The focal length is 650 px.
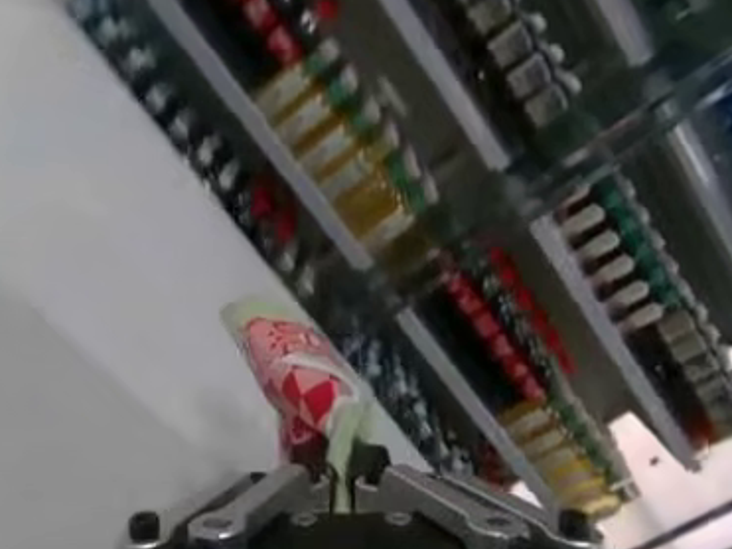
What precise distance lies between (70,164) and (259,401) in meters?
0.181

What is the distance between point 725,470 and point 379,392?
978 mm

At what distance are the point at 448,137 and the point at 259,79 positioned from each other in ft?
1.820

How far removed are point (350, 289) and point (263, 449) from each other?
41.96 inches

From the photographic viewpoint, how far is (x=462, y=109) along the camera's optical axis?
134.3 cm

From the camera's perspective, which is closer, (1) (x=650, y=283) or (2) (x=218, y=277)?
(2) (x=218, y=277)

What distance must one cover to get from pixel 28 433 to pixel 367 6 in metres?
1.477

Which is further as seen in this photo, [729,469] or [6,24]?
[729,469]

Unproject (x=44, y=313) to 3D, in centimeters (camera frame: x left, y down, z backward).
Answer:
(13.9, 1.6, -26.7)

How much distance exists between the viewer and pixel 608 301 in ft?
5.168

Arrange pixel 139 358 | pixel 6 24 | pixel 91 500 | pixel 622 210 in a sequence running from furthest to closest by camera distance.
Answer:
1. pixel 622 210
2. pixel 6 24
3. pixel 139 358
4. pixel 91 500

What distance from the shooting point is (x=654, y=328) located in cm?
163.6

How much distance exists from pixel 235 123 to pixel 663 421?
1270 mm

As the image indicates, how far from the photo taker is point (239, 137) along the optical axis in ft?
5.073

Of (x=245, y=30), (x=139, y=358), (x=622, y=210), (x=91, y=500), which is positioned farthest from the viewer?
(x=622, y=210)

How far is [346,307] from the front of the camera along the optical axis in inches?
54.99

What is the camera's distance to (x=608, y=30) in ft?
4.645

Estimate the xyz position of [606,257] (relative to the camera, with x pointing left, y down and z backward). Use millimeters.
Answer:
(-545, -37, -1554)

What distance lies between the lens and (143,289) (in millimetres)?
353

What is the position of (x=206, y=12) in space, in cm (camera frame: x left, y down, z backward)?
(31.4, -50.9, -125.8)

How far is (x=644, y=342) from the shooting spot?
165.9 cm

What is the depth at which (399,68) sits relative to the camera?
1.602 metres

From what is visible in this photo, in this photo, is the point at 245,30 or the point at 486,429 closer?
the point at 245,30
